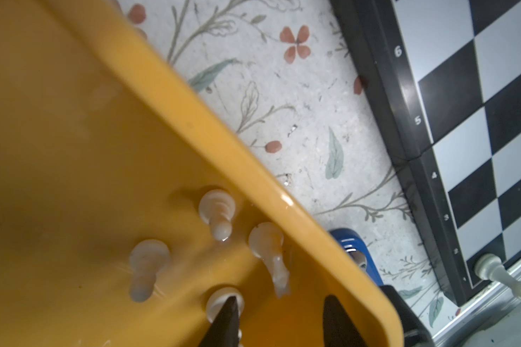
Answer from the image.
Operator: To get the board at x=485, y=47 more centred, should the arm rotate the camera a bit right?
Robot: yes
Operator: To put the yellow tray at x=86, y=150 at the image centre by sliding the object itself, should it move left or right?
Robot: right
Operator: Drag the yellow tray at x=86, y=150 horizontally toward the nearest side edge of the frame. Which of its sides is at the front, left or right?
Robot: left
